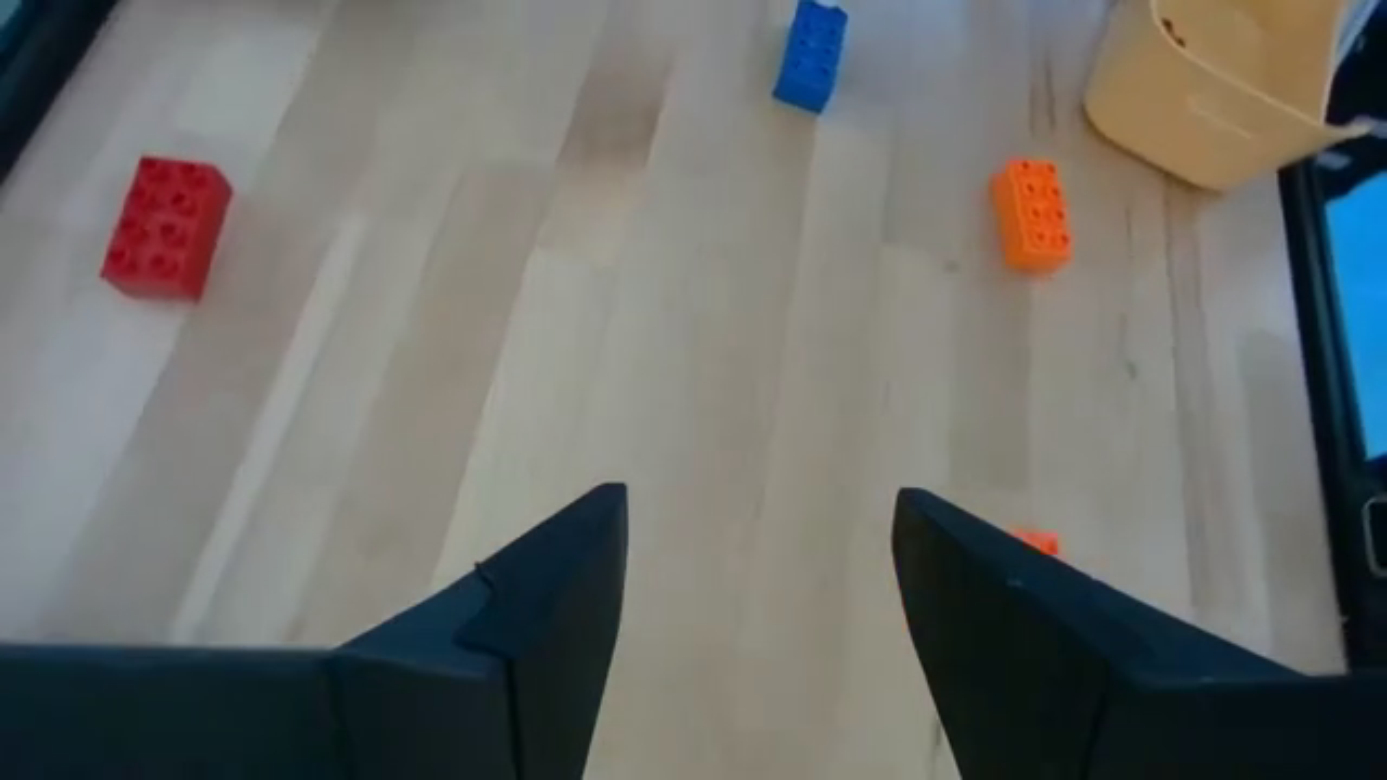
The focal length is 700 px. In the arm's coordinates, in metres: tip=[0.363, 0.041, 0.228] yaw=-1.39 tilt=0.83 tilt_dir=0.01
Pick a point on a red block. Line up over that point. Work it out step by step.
Red block: at (161, 250)
Going straight down, the gripper lands at: (632, 665)
Error right in the picture ≈ -0.223 m
Error up in the picture ≈ 0.166 m
Picture right, in the arm's axes = (cos(yaw), sin(yaw)) = (cos(-1.39), sin(-1.39)) = (0.180, -0.984)
Picture up, in the arm's axes = (-sin(yaw), cos(yaw)) = (0.984, 0.180)
Move = error right × picture right + error up × picture up = -0.223 × (0.180, -0.984) + 0.166 × (0.984, 0.180) = (0.123, 0.249) m
Goal = tip + move = (0.363, 0.041) + (0.123, 0.249) = (0.486, 0.290) m
Distance to move = √(0.123² + 0.249²) = 0.278 m
Lined up before the move (within 0.02 m)? 0.278 ≥ 0.02, so no
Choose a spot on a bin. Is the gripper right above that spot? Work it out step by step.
Bin: at (1206, 98)
Going straight down, the gripper lands at: (632, 665)
Error right in the picture ≈ 0.303 m
Error up in the picture ≈ 0.297 m
Picture right, in the arm's axes = (cos(yaw), sin(yaw)) = (cos(-1.39), sin(-1.39)) = (0.180, -0.984)
Picture up, in the arm's axes = (-sin(yaw), cos(yaw)) = (0.984, 0.180)
Move = error right × picture right + error up × picture up = 0.303 × (0.180, -0.984) + 0.297 × (0.984, 0.180) = (0.347, -0.245) m
Goal = tip + move = (0.363, 0.041) + (0.347, -0.245) = (0.710, -0.204) m
Distance to move = √(0.347² + (-0.245)²) = 0.425 m
Lined up (within 0.02 m)? 0.425 ≥ 0.02, so no
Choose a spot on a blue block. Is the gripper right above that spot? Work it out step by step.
Blue block: at (807, 79)
Going straight down, the gripper lands at: (632, 665)
Error right in the picture ≈ 0.084 m
Error up in the picture ≈ 0.322 m
Picture right, in the arm's axes = (cos(yaw), sin(yaw)) = (cos(-1.39), sin(-1.39)) = (0.180, -0.984)
Picture up, in the arm's axes = (-sin(yaw), cos(yaw)) = (0.984, 0.180)
Move = error right × picture right + error up × picture up = 0.084 × (0.180, -0.984) + 0.322 × (0.984, 0.180) = (0.332, -0.025) m
Goal = tip + move = (0.363, 0.041) + (0.332, -0.025) = (0.695, 0.016) m
Distance to move = √(0.332² + (-0.025)²) = 0.333 m
Lined up (within 0.02 m)? 0.333 ≥ 0.02, so no
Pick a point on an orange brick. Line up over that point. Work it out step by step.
Orange brick: at (1028, 196)
Going straight down, the gripper lands at: (632, 665)
Error right in the picture ≈ 0.217 m
Error up in the picture ≈ 0.257 m
Picture right, in the arm's axes = (cos(yaw), sin(yaw)) = (cos(-1.39), sin(-1.39)) = (0.180, -0.984)
Picture up, in the arm's axes = (-sin(yaw), cos(yaw)) = (0.984, 0.180)
Move = error right × picture right + error up × picture up = 0.217 × (0.180, -0.984) + 0.257 × (0.984, 0.180) = (0.292, -0.167) m
Goal = tip + move = (0.363, 0.041) + (0.292, -0.167) = (0.655, -0.126) m
Distance to move = √(0.292² + (-0.167)²) = 0.336 m
Lined up before the move (within 0.02 m)? 0.336 ≥ 0.02, so no
